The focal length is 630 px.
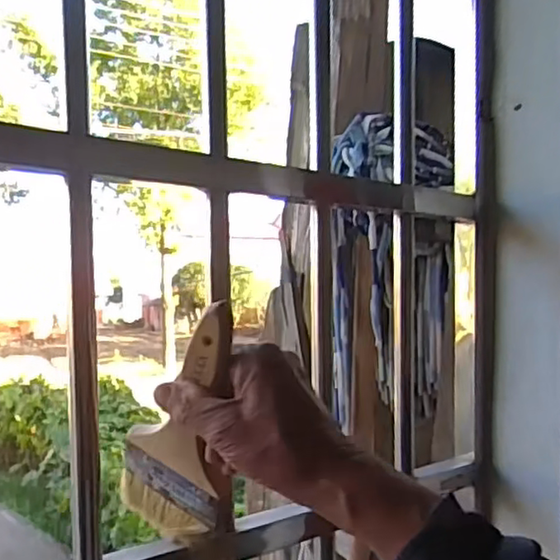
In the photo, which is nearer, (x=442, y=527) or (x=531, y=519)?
(x=442, y=527)

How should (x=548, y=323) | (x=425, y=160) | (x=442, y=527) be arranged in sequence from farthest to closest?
(x=425, y=160) > (x=548, y=323) > (x=442, y=527)

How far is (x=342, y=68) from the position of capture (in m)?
0.95

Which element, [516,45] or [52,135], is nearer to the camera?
[52,135]

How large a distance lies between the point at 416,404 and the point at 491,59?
1.517ft

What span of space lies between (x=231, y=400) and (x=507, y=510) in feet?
1.35

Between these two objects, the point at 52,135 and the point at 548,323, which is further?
the point at 548,323

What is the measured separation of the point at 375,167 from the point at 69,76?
0.47 metres

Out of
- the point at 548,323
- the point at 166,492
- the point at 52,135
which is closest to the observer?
the point at 52,135

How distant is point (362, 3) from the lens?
38.32 inches

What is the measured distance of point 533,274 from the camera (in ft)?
2.09

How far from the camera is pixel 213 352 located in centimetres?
38.9

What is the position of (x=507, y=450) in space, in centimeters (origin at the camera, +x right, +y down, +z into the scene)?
(24.0, 18.1, 65.6)

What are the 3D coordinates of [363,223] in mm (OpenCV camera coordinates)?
(108, -72, 832)

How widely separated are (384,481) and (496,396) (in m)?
0.37

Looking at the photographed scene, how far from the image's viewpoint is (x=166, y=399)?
0.40 meters

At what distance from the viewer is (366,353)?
0.88 meters

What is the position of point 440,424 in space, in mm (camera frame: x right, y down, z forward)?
(207, 187, 802)

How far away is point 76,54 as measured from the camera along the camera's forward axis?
41.8cm

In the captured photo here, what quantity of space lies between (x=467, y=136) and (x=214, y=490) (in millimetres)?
455

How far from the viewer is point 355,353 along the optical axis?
2.890 ft

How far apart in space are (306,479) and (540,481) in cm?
36.6

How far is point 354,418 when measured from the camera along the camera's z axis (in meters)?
0.89
